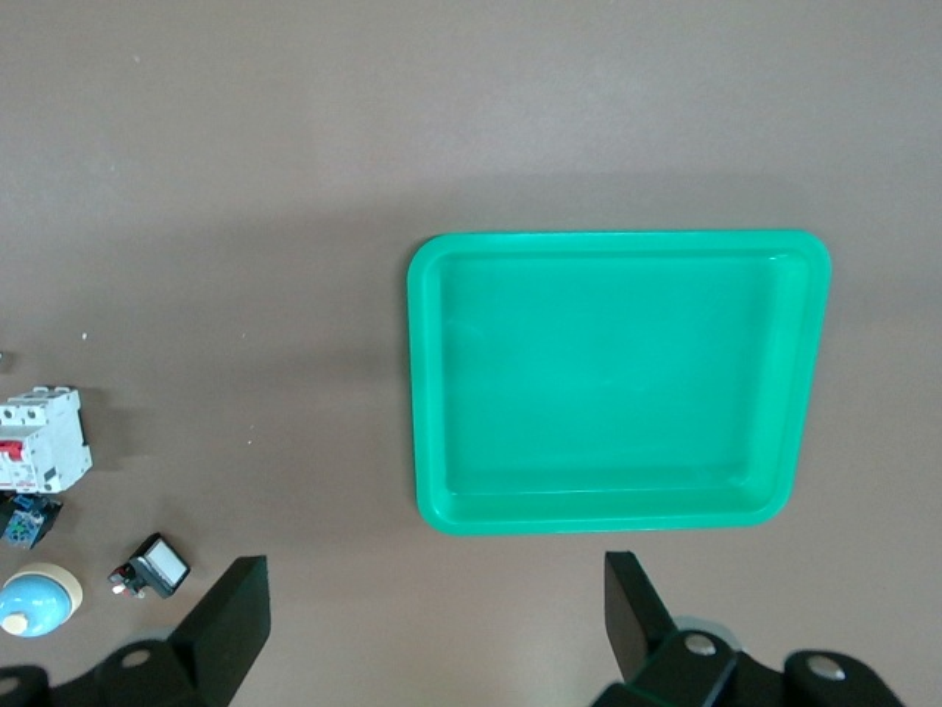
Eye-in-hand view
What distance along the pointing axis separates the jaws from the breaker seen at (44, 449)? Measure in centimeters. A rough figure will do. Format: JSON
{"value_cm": 28}
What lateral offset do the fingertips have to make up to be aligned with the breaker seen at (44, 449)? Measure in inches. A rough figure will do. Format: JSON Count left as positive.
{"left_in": 13}
